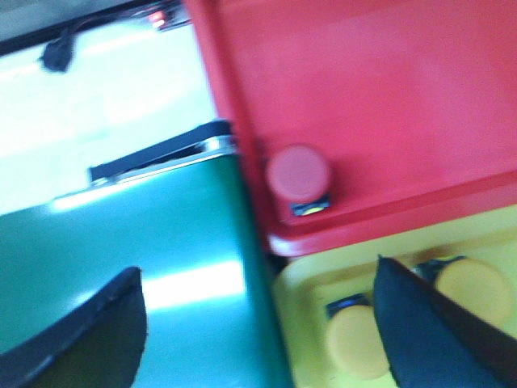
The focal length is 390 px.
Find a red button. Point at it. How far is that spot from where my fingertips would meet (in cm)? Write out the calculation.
Where the fingertips would meet: pixel (263, 292), depth ≈ 11.7 cm
Red button: pixel (299, 170), depth ≈ 22.9 cm
Ahead = object depth - fingertip depth = 22.9 - 11.7 = 11.2 cm
Right of the fingertips ≈ 2.1 cm
Down from the fingertips ≈ -4.1 cm
Straight-line distance = √(ahead² + right² + down²) = √(11.2² + 2.1² + (-4.1)²) = 12.1 cm
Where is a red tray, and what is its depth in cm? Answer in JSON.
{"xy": [399, 88], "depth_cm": 30.8}
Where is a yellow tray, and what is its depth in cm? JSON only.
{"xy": [318, 279], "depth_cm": 27.3}
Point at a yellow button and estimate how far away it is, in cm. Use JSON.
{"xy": [354, 343], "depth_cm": 20.8}
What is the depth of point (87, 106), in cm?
34.8
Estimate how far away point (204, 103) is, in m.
0.333
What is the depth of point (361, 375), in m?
0.205
